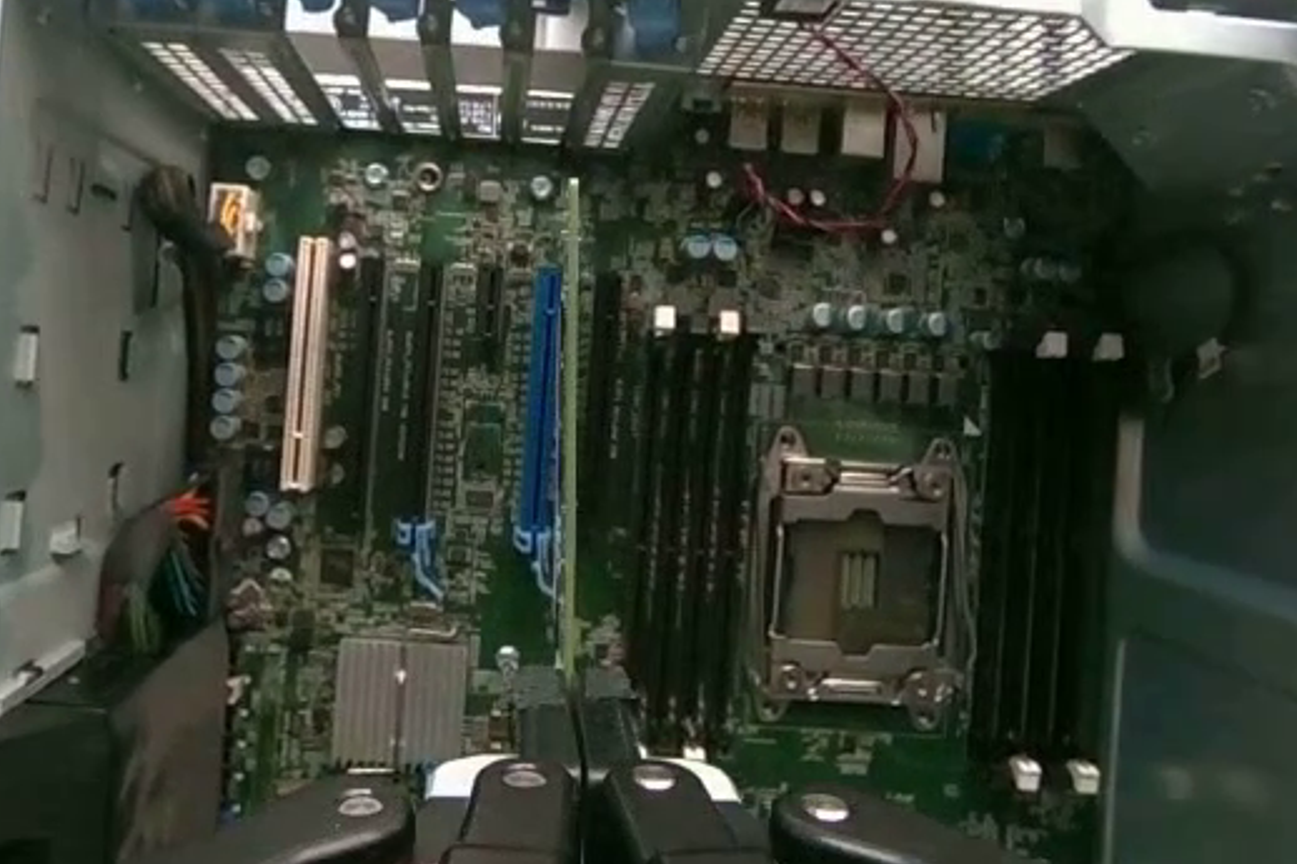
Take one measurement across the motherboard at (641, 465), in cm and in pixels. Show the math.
Actual span ≈ 31.1 cm
Edge pixels: (218, 440), (1093, 492)
Span in pixels = √((1093 - 218)² + (492 - 440)²) = 877 px
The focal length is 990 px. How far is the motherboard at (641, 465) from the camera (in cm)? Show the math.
Distance from the camera = focal length × actual span / span in pixels = 990 × 31.1 / 877 = 35.1 cm
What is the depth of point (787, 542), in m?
0.344
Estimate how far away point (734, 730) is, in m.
0.345
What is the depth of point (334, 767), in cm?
33.2
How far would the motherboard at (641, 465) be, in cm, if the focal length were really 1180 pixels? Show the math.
Distance from the camera = focal length × actual span / span in pixels = 1180 × 31.1 / 877 = 41.8 cm
